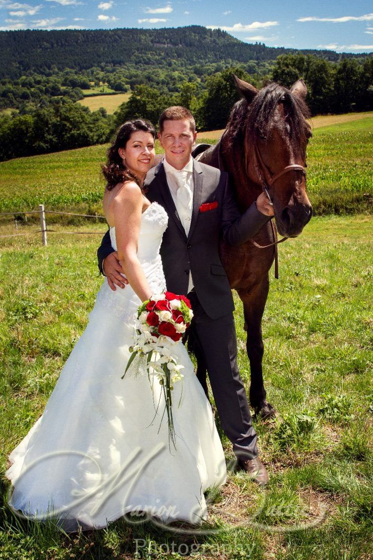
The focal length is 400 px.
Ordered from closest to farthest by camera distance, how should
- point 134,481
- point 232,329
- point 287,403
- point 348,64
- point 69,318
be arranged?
point 134,481
point 232,329
point 287,403
point 69,318
point 348,64

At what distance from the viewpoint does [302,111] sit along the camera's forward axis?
110 inches

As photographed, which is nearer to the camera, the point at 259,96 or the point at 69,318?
the point at 259,96

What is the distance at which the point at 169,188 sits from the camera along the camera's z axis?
2.96 m

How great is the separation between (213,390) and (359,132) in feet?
164

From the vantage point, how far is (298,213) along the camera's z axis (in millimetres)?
2426

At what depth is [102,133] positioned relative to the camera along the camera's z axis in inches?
2755

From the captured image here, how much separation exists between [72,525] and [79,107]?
7990 cm

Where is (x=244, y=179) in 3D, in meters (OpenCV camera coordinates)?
(0.46, -0.81, 3.18)

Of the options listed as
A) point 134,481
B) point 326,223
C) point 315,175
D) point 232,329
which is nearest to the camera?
point 134,481

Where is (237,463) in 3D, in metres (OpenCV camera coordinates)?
(0.41, 1.46, 3.15)

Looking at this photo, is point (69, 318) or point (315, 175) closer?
point (69, 318)

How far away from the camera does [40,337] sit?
5112 millimetres

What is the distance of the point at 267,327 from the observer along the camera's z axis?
567 centimetres

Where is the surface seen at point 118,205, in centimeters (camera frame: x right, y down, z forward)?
(-44, -49, 260)

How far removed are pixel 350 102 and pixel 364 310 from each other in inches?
2842

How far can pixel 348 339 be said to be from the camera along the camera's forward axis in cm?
518

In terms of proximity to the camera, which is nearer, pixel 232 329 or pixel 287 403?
pixel 232 329

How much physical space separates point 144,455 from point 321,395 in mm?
2089

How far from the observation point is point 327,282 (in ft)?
24.0

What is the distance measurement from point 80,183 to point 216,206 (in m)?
32.4

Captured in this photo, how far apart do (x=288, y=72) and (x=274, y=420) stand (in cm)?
7363

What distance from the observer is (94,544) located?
247 centimetres
